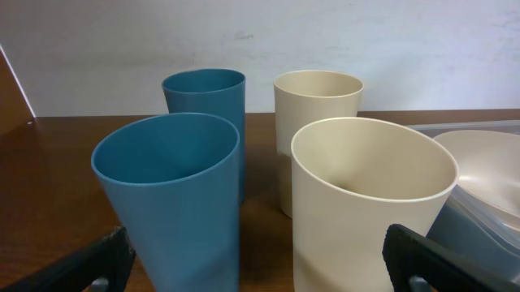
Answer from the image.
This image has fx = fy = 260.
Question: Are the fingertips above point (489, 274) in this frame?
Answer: Yes.

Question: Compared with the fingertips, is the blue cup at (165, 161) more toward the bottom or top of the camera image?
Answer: Top.

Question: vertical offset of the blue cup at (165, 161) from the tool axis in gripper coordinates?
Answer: 3.0 centimetres down.

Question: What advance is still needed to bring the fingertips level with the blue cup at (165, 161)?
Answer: 11.1 centimetres.

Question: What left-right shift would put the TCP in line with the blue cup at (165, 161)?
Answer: 7.5 centimetres to the left.

